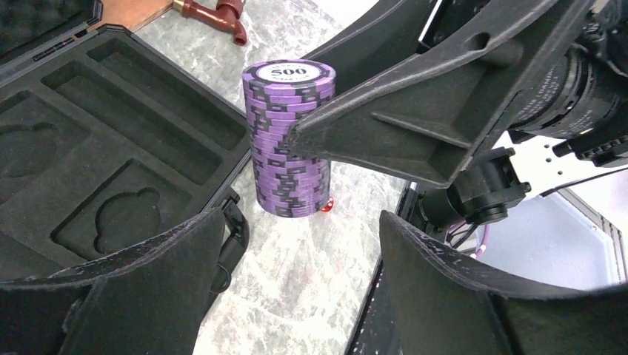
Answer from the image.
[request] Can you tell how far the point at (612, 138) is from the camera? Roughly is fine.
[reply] 21 cm or so.
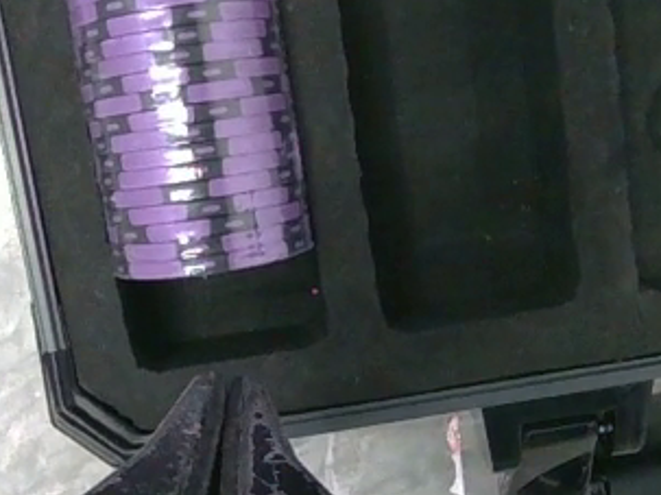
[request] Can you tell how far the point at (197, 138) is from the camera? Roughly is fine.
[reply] 17 cm or so.
